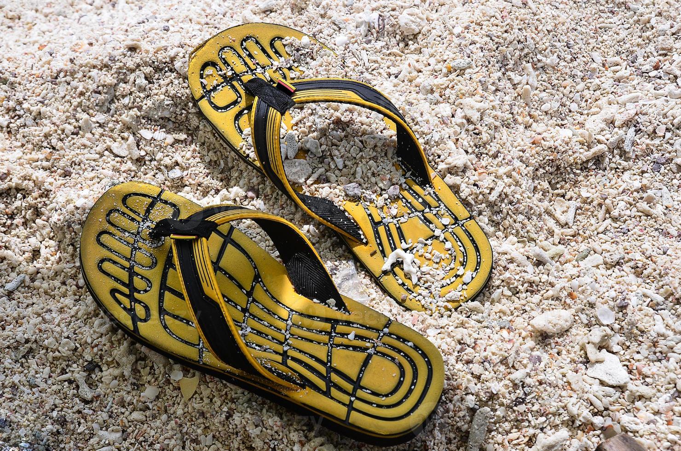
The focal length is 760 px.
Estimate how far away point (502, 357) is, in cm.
49.0
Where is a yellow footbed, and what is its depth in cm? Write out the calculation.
Location: (263, 313)
Endpoints: (83, 228), (434, 405)
Span in pixels = sqrt((434 - 83)^2 + (405 - 228)^2) = 393 px
True span: about 26.5 cm
Distance = focal length * true span / span in pixels = 760 * 26.5 / 393 = 51.2 cm
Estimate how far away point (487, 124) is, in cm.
57.1
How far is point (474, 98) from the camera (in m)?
0.575
